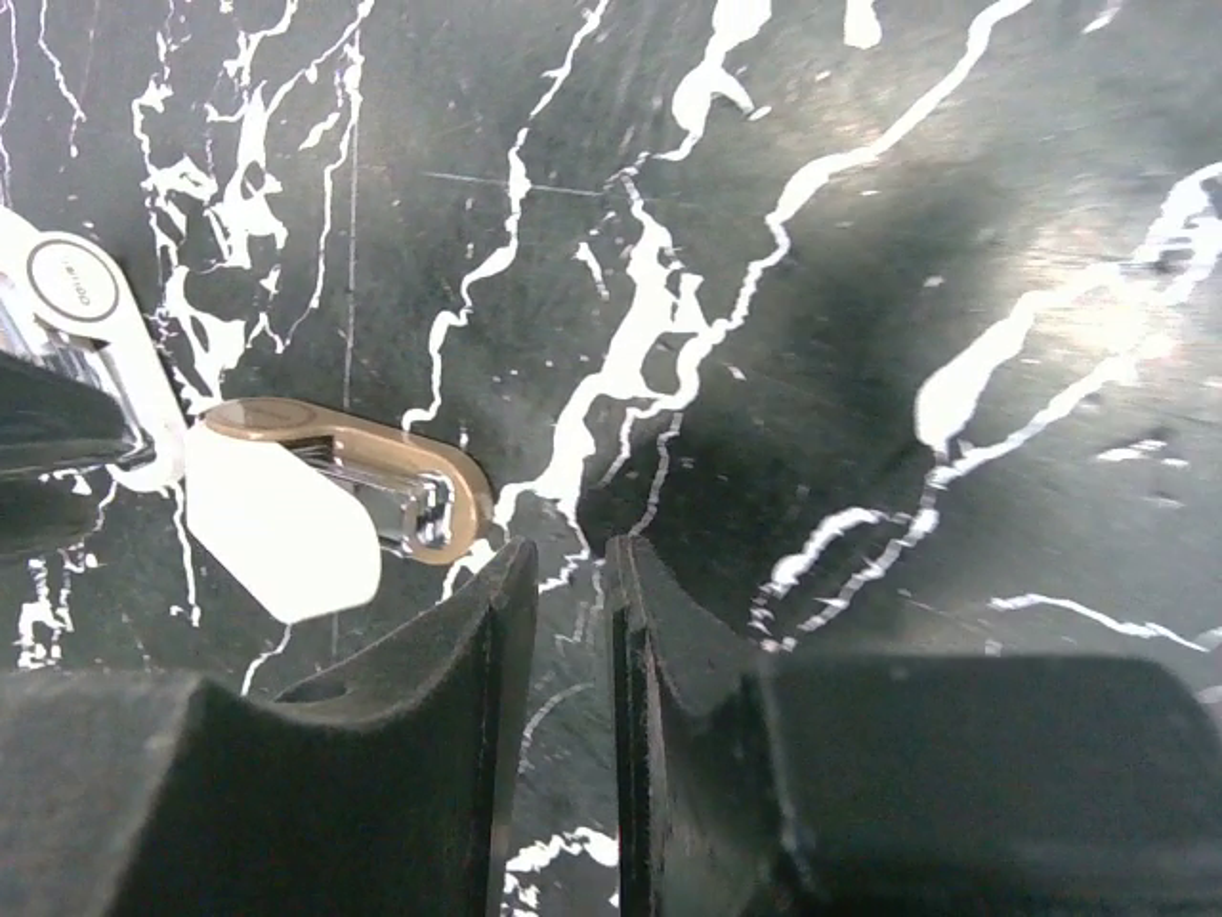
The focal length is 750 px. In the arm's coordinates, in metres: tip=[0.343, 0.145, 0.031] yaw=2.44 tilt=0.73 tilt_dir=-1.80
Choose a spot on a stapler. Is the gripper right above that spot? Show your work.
Stapler: pixel (69, 316)
Going straight down, the gripper lands at: (601, 526)
Error right in the image ~ -0.129 m
Error up in the image ~ 0.043 m
Image right, in the arm's axes = (cos(yaw), sin(yaw)) = (cos(2.44), sin(2.44)) = (-0.764, 0.645)
Image up, in the arm's axes = (-sin(yaw), cos(yaw)) = (-0.645, -0.764)
Move = error right * image right + error up * image up = -0.129 * (-0.764, 0.645) + 0.043 * (-0.645, -0.764) = (0.071, -0.116) m
Target = tip + move = (0.343, 0.145) + (0.071, -0.116) = (0.414, 0.029) m
Distance to move = sqrt(0.071**2 + (-0.116)**2) = 0.136 m
Lined up (within 0.02 m)? 0.136 >= 0.02, so no
